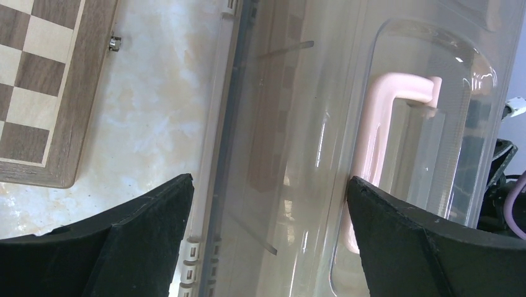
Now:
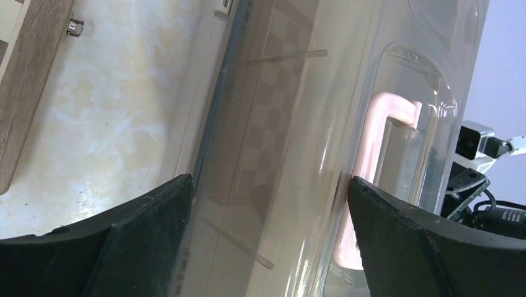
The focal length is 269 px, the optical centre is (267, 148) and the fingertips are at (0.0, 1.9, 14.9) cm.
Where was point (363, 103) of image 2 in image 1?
[359, 89]
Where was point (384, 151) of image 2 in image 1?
[400, 133]
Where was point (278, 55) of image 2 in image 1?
[280, 48]
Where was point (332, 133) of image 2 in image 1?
[326, 123]
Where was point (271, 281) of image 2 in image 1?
[278, 267]
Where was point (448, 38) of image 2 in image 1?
[467, 6]
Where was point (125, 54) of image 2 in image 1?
[159, 61]
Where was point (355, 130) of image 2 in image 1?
[352, 119]
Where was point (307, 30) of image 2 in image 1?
[302, 18]
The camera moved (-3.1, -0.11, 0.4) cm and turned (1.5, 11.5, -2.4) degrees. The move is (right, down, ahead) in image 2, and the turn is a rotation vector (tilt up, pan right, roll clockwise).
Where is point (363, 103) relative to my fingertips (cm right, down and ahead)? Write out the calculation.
Same point in image 1: (359, 89)
Lens distortion: small
With the camera's turn undone = (359, 89) rotated by (-1.5, -11.5, 2.4) degrees = (304, 102)
Disparity in x = 304 - 363 = -59 px
Pixels from centre = 304 - 267 = 37 px
Depth = (focal length * move right - pixels from centre * move ahead) / disparity = (269 * (-3.1) - 37 * 0.4) / (-59) = (-833.9 - 14.8) / (-59) = -848.7 / (-59) = 14.4 cm
Right of the camera = (x - centre x) * depth / focal length = (363 - 267) * 14.4 / 269 = 5.1 cm
Down from the camera = (y - centre y) * depth / focal length = (103 - 148) * 14.4 / 269 = -2.4 cm
From the fingertips = (right, down, depth) - fingertips = (5.1, -2.4, 14.4) - (0.0, 1.9, 14.9) = (5.1, -4.3, -0.5) cm
Between the fingers? no
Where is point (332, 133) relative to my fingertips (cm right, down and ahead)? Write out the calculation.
Same point in image 1: (326, 123)
Lens distortion: small
With the camera's turn undone = (326, 123) rotated by (-1.5, -11.5, 2.4) degrees = (272, 132)
Disparity in x = 272 - 332 = -60 px
Pixels from centre = 272 - 267 = 5 px
Depth = (focal length * move right - pixels from centre * move ahead) / disparity = (269 * (-3.1) - 5 * 0.4) / (-60) = (-833.9 - 2) / (-60) = -835.9 / (-60) = 13.9 cm
Right of the camera = (x - centre x) * depth / focal length = (332 - 267) * 13.9 / 269 = 3.4 cm
Down from the camera = (y - centre y) * depth / focal length = (133 - 148) * 13.9 / 269 = -0.8 cm
From the fingertips = (right, down, depth) - fingertips = (3.4, -0.8, 13.9) - (0.0, 1.9, 14.9) = (3.4, -2.7, -1.0) cm
Between the fingers? no
